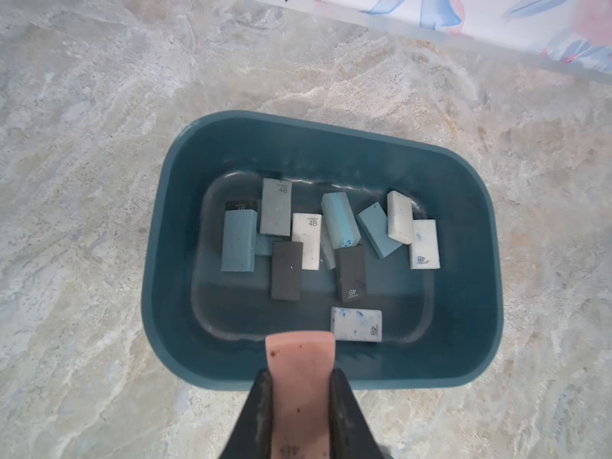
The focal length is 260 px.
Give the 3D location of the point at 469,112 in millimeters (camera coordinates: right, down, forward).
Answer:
(194, -130, 311)

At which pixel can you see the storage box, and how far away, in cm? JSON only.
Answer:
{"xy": [178, 191], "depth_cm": 17.1}

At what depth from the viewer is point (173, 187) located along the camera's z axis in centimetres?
16.4

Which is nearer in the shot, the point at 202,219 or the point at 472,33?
the point at 202,219

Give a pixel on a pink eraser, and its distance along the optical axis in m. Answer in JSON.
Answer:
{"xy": [300, 354], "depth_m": 0.091}

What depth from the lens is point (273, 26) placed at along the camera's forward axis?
0.890 ft

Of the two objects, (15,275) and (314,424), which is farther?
(15,275)

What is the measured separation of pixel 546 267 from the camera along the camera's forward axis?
0.293m

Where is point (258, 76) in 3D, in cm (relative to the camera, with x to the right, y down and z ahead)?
(-4.7, -14.2, 25.6)

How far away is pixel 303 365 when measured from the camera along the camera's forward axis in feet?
0.298

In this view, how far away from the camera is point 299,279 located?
206 millimetres

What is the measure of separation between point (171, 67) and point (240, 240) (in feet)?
0.564

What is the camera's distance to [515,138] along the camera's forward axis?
1.051 ft

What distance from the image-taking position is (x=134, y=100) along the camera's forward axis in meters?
0.225

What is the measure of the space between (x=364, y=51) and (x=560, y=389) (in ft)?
1.300

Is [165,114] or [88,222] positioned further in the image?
[165,114]

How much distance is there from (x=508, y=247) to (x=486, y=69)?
0.698 feet

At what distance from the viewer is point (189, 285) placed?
198 millimetres

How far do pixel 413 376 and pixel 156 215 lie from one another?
7.44 inches
